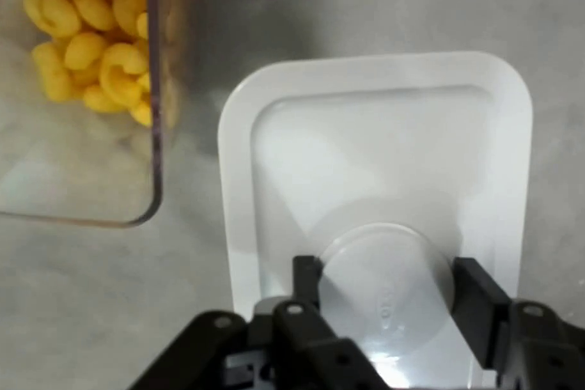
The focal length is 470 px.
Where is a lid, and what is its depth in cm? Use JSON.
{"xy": [374, 142], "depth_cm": 16.6}
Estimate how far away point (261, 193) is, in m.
0.17
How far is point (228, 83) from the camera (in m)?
0.34
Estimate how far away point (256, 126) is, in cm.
16.1
